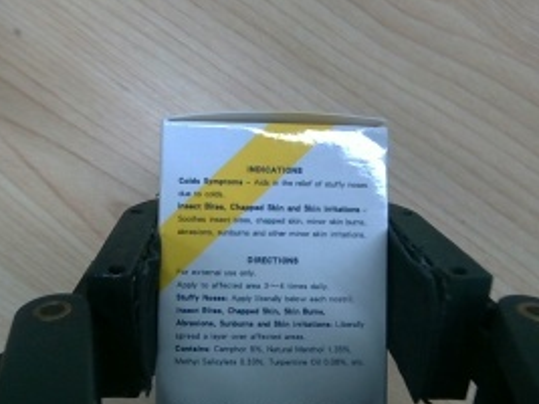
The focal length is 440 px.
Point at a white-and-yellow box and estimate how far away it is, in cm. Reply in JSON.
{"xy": [273, 200], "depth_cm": 8.6}
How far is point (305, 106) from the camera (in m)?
0.150
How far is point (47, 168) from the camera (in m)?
0.139
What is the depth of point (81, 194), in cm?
13.9
